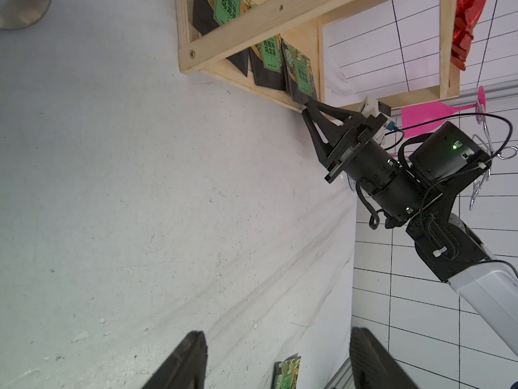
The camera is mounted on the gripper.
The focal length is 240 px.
Prompt: left/right + up/down from the gripper's centerline to the utensil at 24,9
Roughly is fine.
Response: 141 mm left, 118 mm up

Prompt: I need the approach-axis distance from the fingertips to the utensil at 24,9. Roughly is fine.
Response: 106 mm

